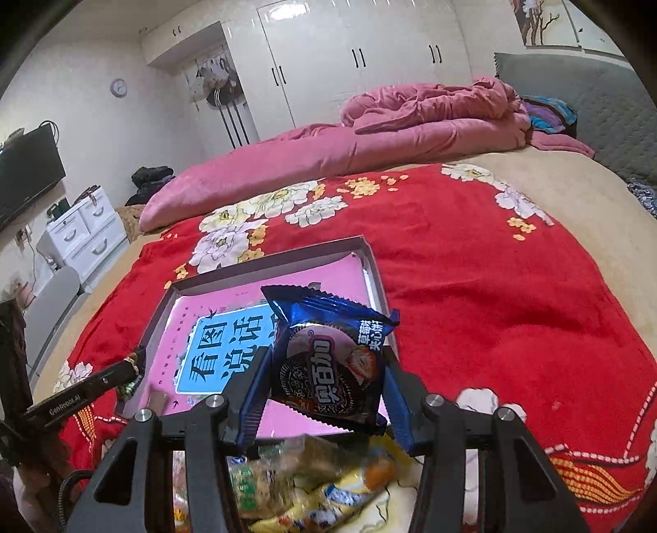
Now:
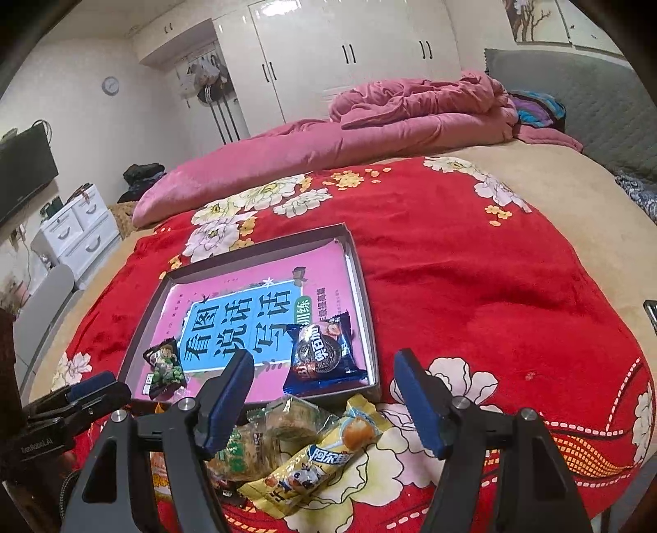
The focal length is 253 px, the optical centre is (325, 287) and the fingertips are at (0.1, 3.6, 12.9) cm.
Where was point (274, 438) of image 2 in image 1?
[288, 476]
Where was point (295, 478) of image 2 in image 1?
[311, 519]
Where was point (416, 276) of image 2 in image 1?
[438, 294]
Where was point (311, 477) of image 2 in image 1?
[328, 517]
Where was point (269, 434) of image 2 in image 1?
[283, 473]
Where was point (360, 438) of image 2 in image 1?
[381, 476]
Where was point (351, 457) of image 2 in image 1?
[372, 496]
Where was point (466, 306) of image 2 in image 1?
[490, 329]
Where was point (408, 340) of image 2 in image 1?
[431, 367]
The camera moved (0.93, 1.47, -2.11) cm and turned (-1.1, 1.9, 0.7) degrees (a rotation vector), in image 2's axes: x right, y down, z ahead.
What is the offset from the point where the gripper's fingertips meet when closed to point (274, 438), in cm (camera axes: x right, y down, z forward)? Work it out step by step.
Match in image 1: (288, 476)
Lens distortion: too large to triangulate
Depth by eye ≈ 16.4 cm
Right of the camera ≈ -3.9 cm
Down from the camera ≈ 11.5 cm
Offset = (right, down, depth) - fingertips = (-3.9, 11.5, 16.4) - (0.1, 3.6, 12.9) = (-4.0, 7.9, 3.5) cm
Is that point where the fingertips would close? no
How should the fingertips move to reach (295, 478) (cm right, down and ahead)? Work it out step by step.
Match in image 1: (311, 519)
Lens distortion: too large to triangulate
Depth by eye ≈ 13.2 cm
Right of the camera ≈ -2.1 cm
Down from the camera ≈ 12.8 cm
Offset = (right, down, depth) - fingertips = (-2.1, 12.8, 13.2) - (0.1, 3.6, 12.9) = (-2.2, 9.2, 0.3) cm
Is that point where the fingertips would close? no
